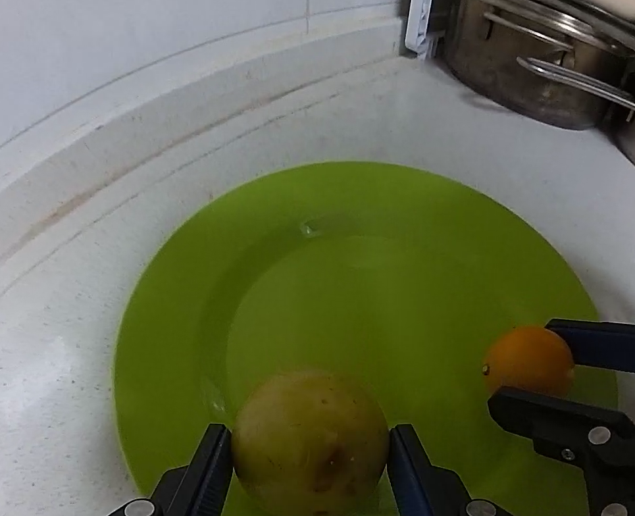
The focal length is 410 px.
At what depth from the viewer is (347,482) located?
0.09 m

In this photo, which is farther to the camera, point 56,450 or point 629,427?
point 56,450

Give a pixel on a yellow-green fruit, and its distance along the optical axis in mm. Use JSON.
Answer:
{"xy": [311, 447], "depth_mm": 91}

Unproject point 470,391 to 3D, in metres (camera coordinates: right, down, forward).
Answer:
(0.065, 0.054, 0.155)

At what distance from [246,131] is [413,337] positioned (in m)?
0.20

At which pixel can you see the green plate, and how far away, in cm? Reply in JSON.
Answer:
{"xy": [380, 213], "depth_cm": 21.3}

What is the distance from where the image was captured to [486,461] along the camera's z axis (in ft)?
0.44

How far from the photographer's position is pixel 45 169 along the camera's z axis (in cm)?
20.2

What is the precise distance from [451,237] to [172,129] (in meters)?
0.20

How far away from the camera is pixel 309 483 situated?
0.09 m

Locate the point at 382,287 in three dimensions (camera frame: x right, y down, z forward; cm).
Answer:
(3.1, 1.3, 18.9)

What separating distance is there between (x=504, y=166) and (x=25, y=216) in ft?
1.07

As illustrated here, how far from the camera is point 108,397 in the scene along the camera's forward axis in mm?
153

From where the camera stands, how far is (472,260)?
19.9 cm

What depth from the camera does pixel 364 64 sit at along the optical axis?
1.223 ft

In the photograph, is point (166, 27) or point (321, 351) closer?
point (321, 351)

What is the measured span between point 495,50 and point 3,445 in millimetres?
447

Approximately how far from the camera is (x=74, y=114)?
0.689 feet

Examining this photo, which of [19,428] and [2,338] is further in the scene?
[2,338]
